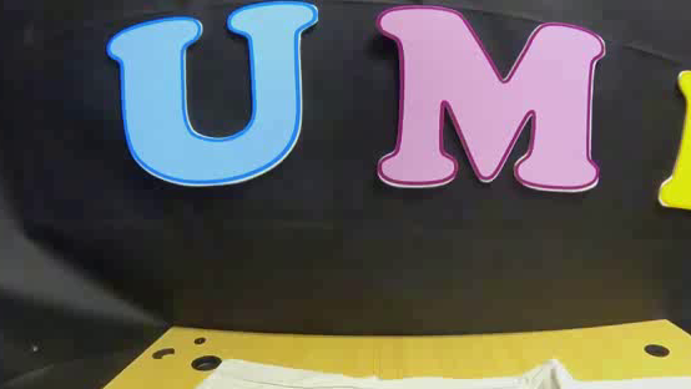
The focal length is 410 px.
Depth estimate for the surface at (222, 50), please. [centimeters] 50.3cm.
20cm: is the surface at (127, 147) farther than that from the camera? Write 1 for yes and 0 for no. 1
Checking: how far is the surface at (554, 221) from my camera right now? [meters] 0.565m.
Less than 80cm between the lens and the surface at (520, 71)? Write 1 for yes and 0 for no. 1
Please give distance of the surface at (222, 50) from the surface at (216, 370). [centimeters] 54.5cm.
